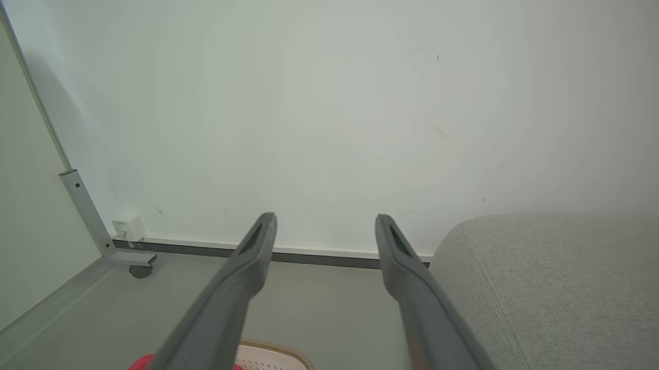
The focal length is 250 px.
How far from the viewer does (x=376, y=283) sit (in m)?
0.750

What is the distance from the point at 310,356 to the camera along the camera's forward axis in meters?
0.569

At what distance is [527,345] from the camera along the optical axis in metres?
0.231

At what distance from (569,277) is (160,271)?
1049mm

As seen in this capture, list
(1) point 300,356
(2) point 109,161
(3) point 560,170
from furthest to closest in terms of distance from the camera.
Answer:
1. (2) point 109,161
2. (3) point 560,170
3. (1) point 300,356

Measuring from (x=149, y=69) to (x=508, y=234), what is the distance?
895 millimetres

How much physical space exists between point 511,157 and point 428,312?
669 millimetres

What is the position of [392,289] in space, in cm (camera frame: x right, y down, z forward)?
(2.3, 2.9, 8.5)

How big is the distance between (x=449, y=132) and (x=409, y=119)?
98 mm

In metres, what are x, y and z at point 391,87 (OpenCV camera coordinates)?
(0.146, -0.268, 0.560)

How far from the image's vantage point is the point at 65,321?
68.8 cm

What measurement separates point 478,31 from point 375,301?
2.217ft

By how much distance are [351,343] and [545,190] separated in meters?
0.605

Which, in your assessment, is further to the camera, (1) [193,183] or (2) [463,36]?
(1) [193,183]

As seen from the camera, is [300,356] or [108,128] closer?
[300,356]

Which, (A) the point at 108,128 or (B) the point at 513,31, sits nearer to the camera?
(B) the point at 513,31

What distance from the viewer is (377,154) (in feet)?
2.087

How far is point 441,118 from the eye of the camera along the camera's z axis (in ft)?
1.861

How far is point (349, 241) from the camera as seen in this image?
2.543ft

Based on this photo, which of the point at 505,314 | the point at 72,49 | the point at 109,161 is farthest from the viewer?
the point at 109,161

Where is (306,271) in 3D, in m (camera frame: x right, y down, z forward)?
(-0.068, 0.216, 0.822)

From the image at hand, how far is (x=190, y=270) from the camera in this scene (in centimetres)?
86.1

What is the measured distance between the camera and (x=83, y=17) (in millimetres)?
619
